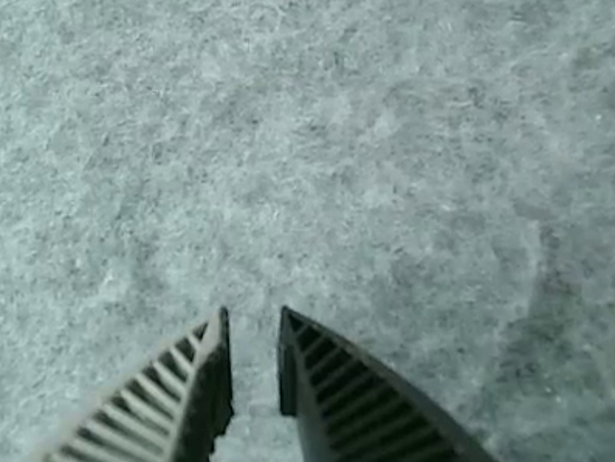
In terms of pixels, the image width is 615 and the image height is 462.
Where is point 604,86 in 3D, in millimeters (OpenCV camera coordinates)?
(69, -34, 164)

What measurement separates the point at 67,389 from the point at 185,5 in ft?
0.358

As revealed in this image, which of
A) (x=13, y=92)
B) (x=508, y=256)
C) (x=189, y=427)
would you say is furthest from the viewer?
(x=13, y=92)

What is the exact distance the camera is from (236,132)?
0.183 meters

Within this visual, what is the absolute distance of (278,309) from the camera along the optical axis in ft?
0.546

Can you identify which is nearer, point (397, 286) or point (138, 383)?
point (138, 383)

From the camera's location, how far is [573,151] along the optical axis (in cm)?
16.1

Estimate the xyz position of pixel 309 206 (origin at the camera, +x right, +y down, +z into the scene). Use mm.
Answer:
(0, -6, 170)

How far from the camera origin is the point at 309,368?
0.386 ft

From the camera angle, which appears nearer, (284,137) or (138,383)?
(138,383)

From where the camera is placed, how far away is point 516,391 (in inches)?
5.78

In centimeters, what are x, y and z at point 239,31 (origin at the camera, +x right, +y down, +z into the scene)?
(-1.9, -5.5, 19.2)

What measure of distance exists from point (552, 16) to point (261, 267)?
9.4cm

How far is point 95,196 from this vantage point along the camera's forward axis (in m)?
0.190

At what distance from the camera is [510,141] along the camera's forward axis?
6.49 inches

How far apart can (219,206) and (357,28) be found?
5.9cm

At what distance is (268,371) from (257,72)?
7.9 centimetres

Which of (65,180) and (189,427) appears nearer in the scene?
(189,427)

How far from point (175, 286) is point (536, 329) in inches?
3.35

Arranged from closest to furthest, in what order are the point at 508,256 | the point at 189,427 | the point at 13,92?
the point at 189,427, the point at 508,256, the point at 13,92

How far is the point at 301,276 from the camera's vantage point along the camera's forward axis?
165 millimetres

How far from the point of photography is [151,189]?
18.6 cm

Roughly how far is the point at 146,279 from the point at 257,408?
4.5 centimetres
